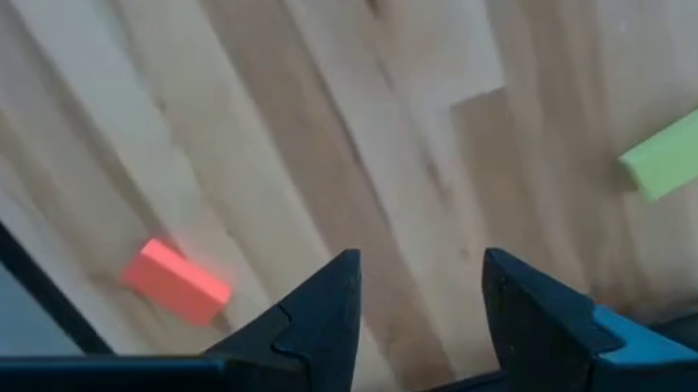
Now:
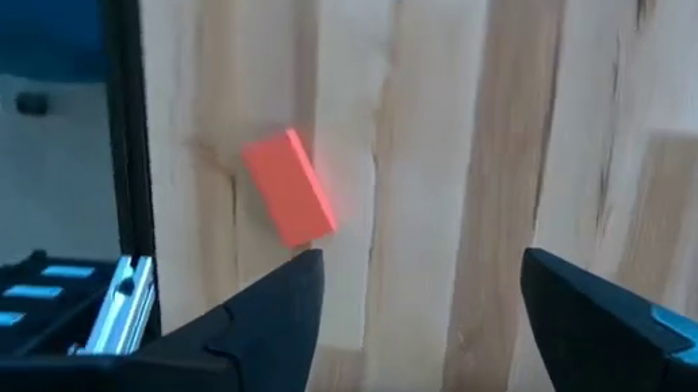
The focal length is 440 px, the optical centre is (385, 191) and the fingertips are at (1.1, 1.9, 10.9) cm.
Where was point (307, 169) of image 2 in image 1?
[178, 268]
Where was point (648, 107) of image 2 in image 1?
[434, 87]
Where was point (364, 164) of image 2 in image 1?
[224, 240]
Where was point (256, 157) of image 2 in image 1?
[133, 273]
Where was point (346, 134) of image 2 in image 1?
[196, 223]
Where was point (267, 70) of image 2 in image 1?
[105, 205]
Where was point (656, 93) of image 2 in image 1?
[434, 71]
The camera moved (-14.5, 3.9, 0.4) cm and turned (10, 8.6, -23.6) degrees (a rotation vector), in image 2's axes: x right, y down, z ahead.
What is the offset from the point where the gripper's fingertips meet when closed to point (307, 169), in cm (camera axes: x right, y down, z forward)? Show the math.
Same point in image 1: (178, 268)
Lens distortion: small
Without the rotation = (178, 268) rotated by (-10, -8.6, 23.6) degrees = (51, 242)
Shift in x = 51 − 307 = -256 px
Pixels from centre = 51 − 385 = -334 px
Depth = (focal length × move right − pixels from centre × move ahead) / shift = (440 × (-14.5) − (-334) × 0.4) / (-256) = (-6380 − (-133.6)) / (-256) = -6246.4 / (-256) = 24.4 cm
Right of the camera = (x − centre x) × depth / focal length = (307 − 385) × 24.4 / 440 = -4.3 cm
Down from the camera = (y − centre y) × depth / focal length = (169 − 191) × 24.4 / 440 = -1.2 cm
Offset = (right, down, depth) − fingertips = (-4.3, -1.2, 24.4) − (1.1, 1.9, 10.9) = (-5.4, -3.1, 13.5) cm
Between the fingers? no
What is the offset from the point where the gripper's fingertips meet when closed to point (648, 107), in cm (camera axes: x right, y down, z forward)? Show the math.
Same point in image 1: (434, 87)
Lens distortion: small
Without the rotation = (434, 87) rotated by (-10, -8.6, 23.6) degrees = (390, 178)
Shift in x = 390 − 648 = -258 px
Pixels from centre = 390 − 385 = 5 px
Depth = (focal length × move right − pixels from centre × move ahead) / shift = (440 × (-14.5) − 5 × 0.4) / (-258) = (-6380 − 2) / (-258) = -6382 / (-258) = 24.7 cm
Right of the camera ≈ 14.9 cm
Down from the camera ≈ -4.8 cm
Offset = (right, down, depth) − fingertips = (14.9, -4.8, 24.7) − (1.1, 1.9, 10.9) = (13.8, -6.7, 13.8) cm
Between the fingers? no
